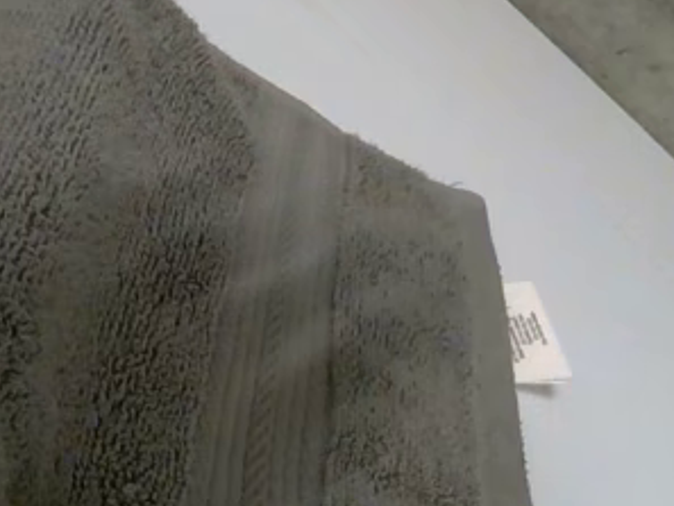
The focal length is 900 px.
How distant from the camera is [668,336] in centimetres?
42.0

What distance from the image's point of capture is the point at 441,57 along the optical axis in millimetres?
495

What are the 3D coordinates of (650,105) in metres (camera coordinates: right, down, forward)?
(0.208, -0.099, 0.622)

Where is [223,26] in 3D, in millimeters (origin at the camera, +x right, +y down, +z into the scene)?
(-48, -95, 371)

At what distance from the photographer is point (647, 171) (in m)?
0.568

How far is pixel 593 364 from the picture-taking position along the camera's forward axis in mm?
360

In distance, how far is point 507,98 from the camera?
0.512 metres

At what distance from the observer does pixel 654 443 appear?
0.346 meters

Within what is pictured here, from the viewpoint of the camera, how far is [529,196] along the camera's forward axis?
0.436 m

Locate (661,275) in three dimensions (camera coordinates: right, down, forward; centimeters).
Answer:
(16.1, 1.1, 46.6)

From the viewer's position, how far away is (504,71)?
54.0 cm

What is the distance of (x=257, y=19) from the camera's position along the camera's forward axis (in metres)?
0.396
